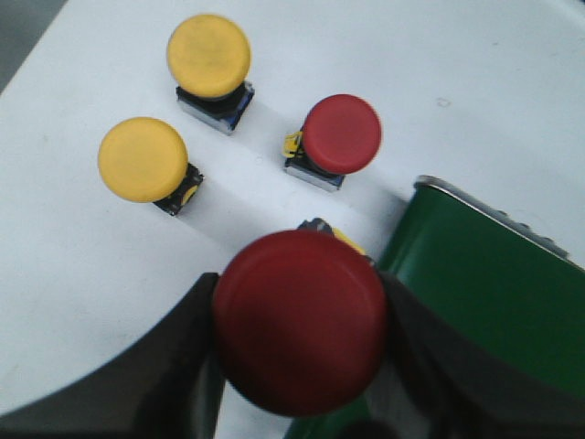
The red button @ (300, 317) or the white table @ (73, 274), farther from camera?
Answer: white table
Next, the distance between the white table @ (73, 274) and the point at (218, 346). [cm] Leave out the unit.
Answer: 20.0
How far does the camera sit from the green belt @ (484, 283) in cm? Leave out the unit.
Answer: 21.5
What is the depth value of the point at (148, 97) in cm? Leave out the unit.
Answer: 27.1
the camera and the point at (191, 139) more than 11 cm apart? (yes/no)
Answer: Yes.
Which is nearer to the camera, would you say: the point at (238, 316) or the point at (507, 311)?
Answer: point at (238, 316)
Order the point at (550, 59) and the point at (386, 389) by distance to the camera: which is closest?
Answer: point at (386, 389)
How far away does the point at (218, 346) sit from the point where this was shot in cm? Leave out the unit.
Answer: 9.2
